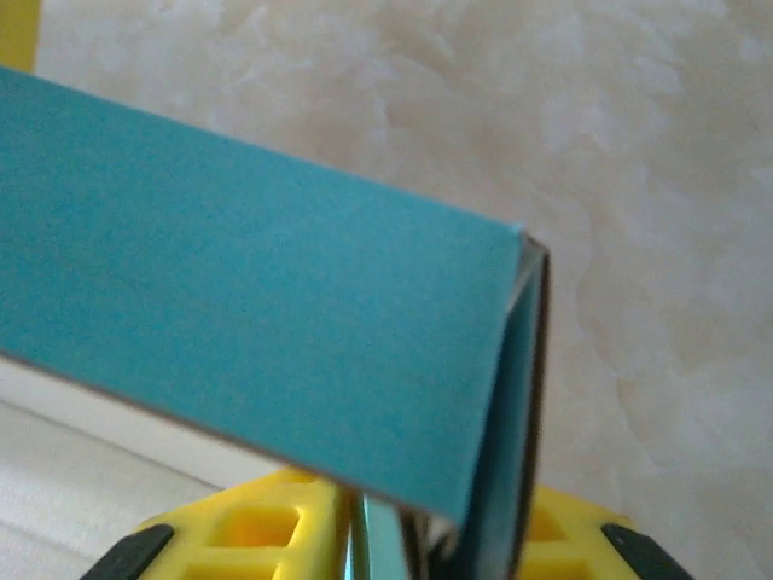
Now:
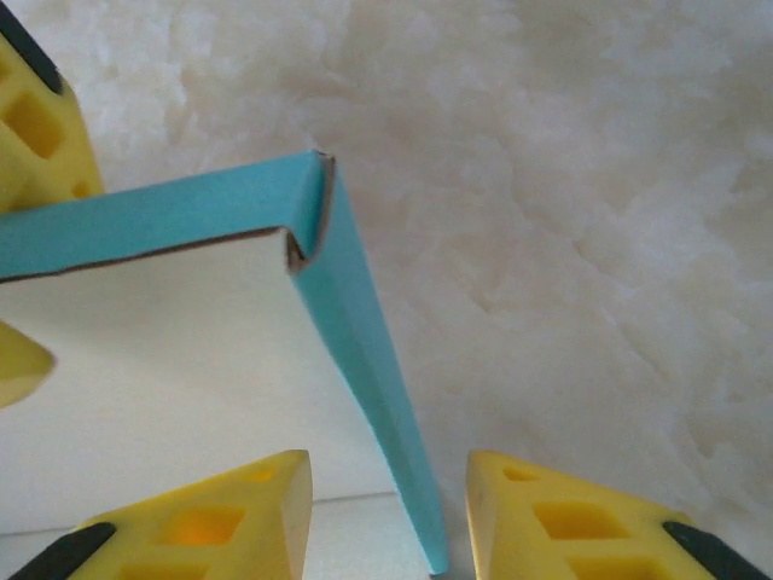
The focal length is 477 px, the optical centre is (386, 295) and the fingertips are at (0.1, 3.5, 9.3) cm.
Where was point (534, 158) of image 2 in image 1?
[620, 258]
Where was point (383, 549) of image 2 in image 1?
out of view
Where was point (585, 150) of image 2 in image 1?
[680, 277]
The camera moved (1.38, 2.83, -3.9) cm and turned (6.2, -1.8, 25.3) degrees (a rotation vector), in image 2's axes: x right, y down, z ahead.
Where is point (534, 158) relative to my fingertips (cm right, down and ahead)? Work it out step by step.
Same point in image 1: (620, 258)
Lens distortion: small
With the camera's turn undone = (620, 258) rotated by (-6.2, 1.8, -25.3) degrees = (608, 208)
Disparity in x = 608 − 534 = 74 px
Pixels from centre = 608 − 386 = 222 px
Depth = (focal length × move right − pixels from centre × move ahead) / disparity = (477 × 1.38 − 222 × (-3.9)) / 74 = (658.26 − (-865.8)) / 74 = 1524.06 / 74 = 20.6 cm
Right of the camera = (x − centre x) × depth / focal length = (534 − 386) × 20.6 / 477 = 6.4 cm
Down from the camera = (y − centre y) × depth / focal length = (158 − 295) × 20.6 / 477 = -5.9 cm
Offset = (right, down, depth) − fingertips = (6.4, -5.9, 20.6) − (0.1, 3.5, 9.3) = (6.3, -9.4, 11.3) cm
Between the fingers? no
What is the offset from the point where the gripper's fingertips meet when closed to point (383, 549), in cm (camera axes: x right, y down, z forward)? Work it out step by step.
Same point in image 1: out of view, so can't triangulate
Estimated depth ≈ 16.3 cm
Right of the camera = (x − centre x) × depth / focal length = (383 − 386) × 16.3 / 477 = -0.1 cm
Down from the camera = (y − centre y) × depth / focal length = (549 − 295) × 16.3 / 477 = 8.7 cm
Offset = (right, down, depth) − fingertips = (-0.1, 8.7, 16.3) − (0.1, 3.5, 9.3) = (-0.2, 5.2, 7.0) cm
Between the fingers? no
